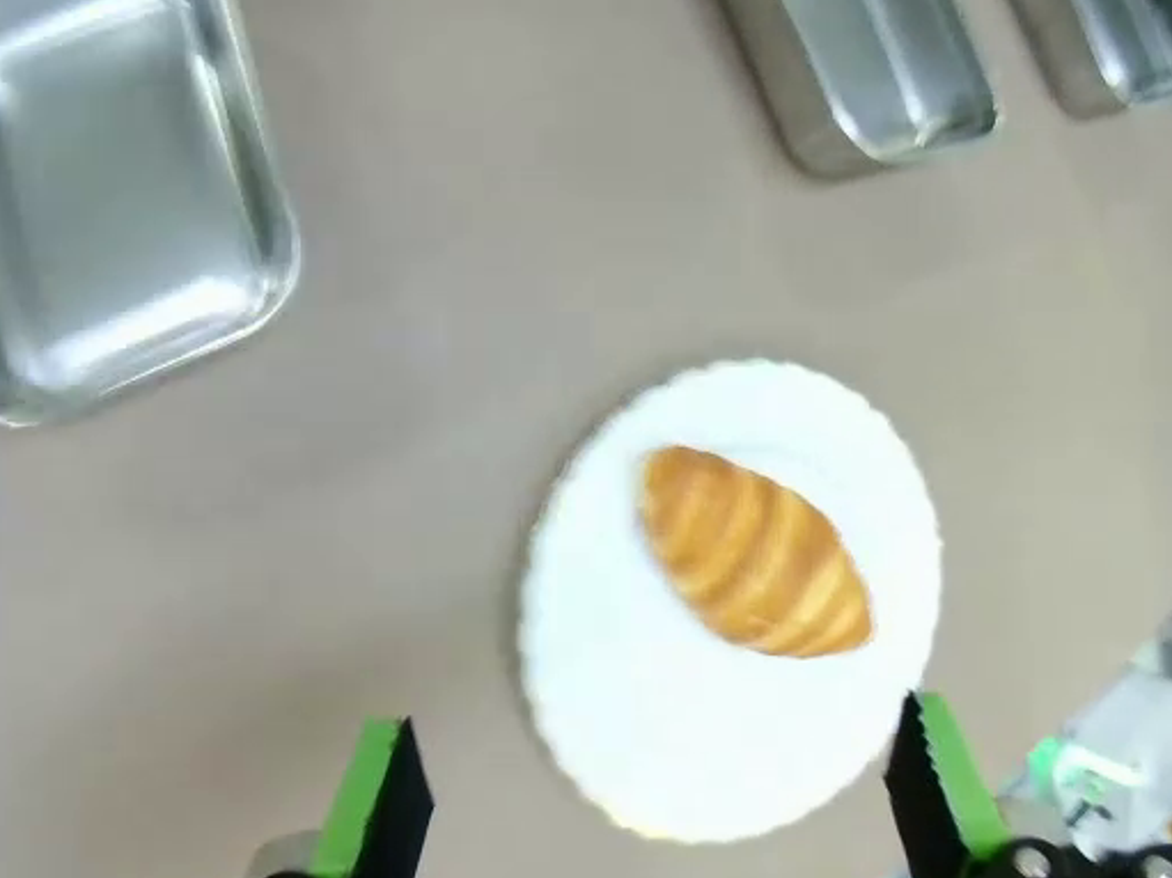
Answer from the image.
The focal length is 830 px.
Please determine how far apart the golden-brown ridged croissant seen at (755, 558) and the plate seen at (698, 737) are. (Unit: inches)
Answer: Approx. 3.7 in.
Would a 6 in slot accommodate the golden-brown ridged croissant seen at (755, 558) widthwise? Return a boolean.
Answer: True
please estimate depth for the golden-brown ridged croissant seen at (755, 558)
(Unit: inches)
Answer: Approx. 13.0 in.
